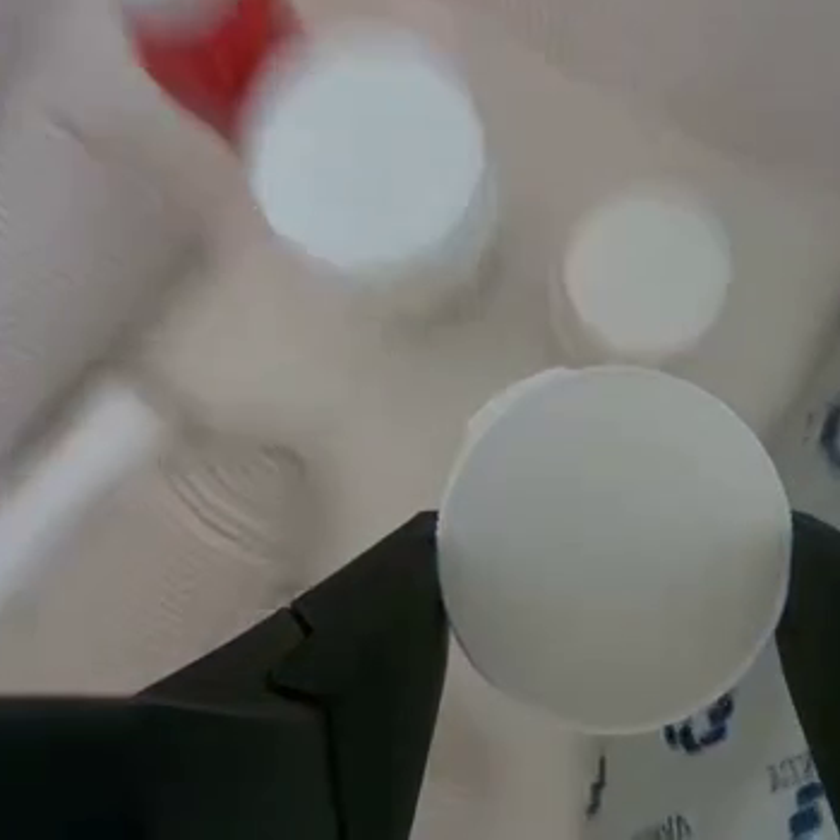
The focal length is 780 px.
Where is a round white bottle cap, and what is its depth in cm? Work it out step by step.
Location: (646, 260)
Edge pixels: (564, 269), (729, 282)
Size in the image = sqrt((729 - 564)^2 + (282 - 269)^2) = 166 px
True size: about 3.6 cm
Distance = focal length * true size / size in the image = 780 * 3.6 / 166 = 16.9 cm
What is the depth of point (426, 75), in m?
0.139
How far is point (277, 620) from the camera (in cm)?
7.4
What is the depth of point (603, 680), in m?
0.101
